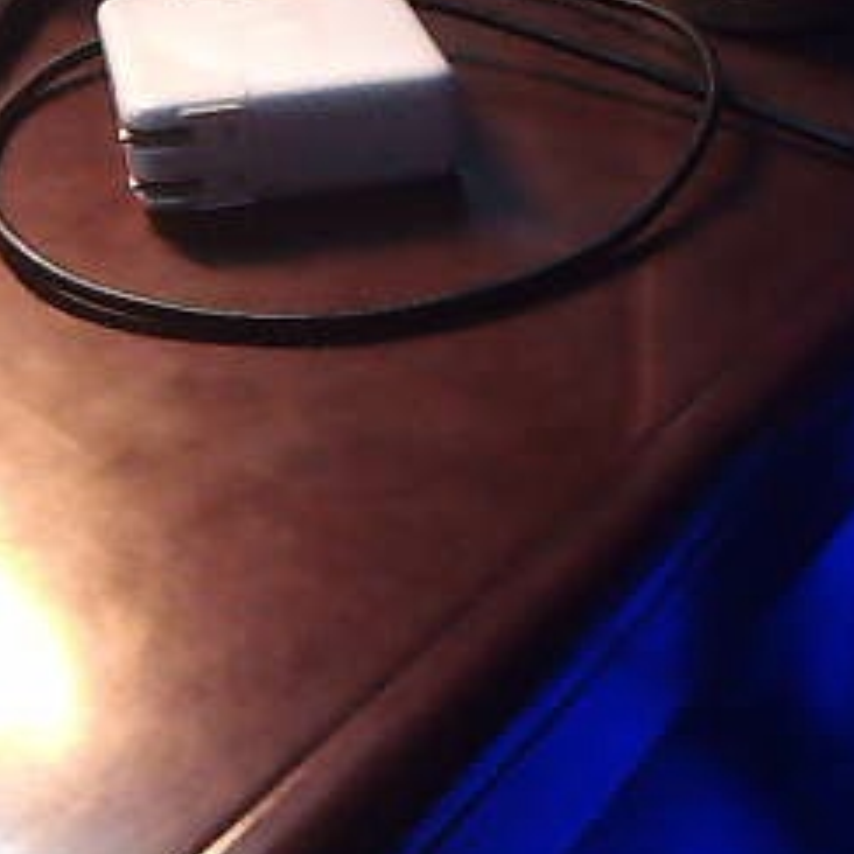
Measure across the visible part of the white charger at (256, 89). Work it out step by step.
Actual size ≈ 7.9 cm
Edge pixels: (116, 107), (449, 65)
Apparent size = sqrt((449 - 116)^2 + (107 - 65)^2) = 336 px
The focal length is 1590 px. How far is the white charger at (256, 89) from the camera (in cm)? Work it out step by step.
Distance from the camera = focal length * actual size / apparent size = 1590 * 7.9 / 336 = 37.4 cm
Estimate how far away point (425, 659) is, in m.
0.264
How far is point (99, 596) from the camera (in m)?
0.274
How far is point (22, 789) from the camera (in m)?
0.240
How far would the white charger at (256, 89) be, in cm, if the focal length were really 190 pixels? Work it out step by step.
Distance from the camera = focal length * actual size / apparent size = 190 * 7.9 / 336 = 4.5 cm
